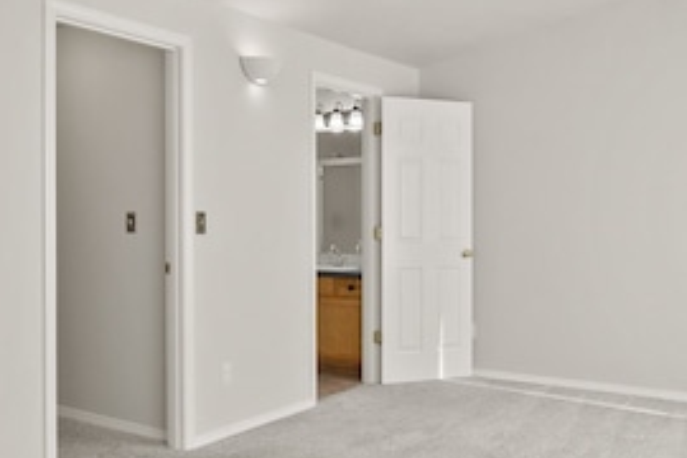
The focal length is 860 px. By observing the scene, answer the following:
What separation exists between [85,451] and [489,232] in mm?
3382

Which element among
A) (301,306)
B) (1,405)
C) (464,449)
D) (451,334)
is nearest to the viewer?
(1,405)

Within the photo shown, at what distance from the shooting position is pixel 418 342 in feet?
20.2

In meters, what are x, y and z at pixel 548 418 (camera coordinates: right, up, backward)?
(1.17, -1.09, -5.18)

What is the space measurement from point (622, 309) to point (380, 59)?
2354mm

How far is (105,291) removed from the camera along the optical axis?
472 cm

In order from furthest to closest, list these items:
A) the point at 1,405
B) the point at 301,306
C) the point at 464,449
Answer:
the point at 301,306 > the point at 464,449 > the point at 1,405

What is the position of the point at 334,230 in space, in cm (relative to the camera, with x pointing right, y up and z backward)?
(-9, -1, -701)

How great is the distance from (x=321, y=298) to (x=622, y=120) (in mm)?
2423

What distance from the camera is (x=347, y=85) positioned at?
5.69 meters

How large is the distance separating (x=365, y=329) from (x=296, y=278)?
1.07 metres

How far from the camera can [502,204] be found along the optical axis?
6379 mm

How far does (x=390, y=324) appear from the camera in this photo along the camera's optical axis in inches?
238

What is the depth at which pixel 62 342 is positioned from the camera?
4.96m

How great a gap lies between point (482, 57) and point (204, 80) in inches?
105

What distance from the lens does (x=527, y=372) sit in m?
6.28

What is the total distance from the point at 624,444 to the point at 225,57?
291 cm

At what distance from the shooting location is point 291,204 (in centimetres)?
516

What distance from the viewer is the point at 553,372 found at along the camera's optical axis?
6195 mm

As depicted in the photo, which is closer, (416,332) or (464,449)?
(464,449)

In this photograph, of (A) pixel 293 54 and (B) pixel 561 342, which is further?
(B) pixel 561 342

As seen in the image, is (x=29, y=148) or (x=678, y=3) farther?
(x=678, y=3)

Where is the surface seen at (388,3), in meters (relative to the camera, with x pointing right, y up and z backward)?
(0.25, 1.33, -5.12)
